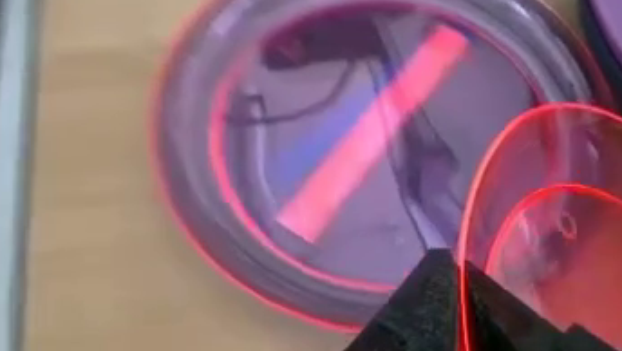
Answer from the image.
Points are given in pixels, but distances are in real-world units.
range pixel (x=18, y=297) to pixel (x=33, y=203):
0.033 metres.
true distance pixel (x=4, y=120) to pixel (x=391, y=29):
0.135 metres.
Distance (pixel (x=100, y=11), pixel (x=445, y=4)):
0.132 metres.
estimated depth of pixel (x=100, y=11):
0.236 metres.
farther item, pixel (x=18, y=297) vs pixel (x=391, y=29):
Pixel (x=391, y=29).
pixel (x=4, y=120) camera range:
0.202 metres.
